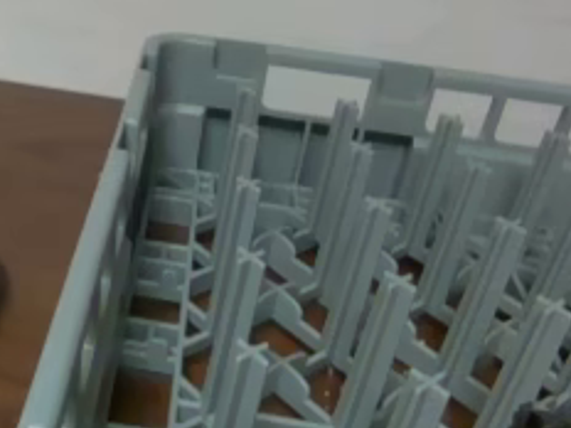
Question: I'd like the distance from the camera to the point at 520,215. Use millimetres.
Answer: 479

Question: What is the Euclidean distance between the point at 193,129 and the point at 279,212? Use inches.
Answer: 2.7

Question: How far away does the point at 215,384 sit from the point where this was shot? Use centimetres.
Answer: 33.4

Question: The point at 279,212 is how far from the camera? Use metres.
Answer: 0.466

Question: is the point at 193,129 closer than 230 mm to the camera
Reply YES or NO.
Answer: NO

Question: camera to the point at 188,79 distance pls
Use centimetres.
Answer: 45.1

